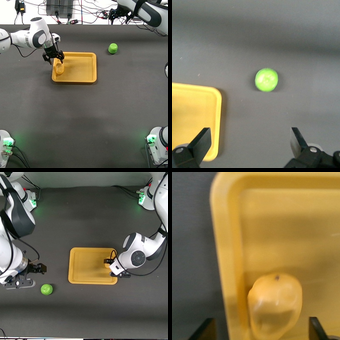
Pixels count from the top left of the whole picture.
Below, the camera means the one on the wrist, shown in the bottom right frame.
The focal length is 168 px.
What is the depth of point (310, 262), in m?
0.221
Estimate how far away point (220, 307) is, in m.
0.220
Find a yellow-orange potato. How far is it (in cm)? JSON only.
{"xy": [274, 305], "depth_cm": 19.7}
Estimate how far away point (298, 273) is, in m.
0.222
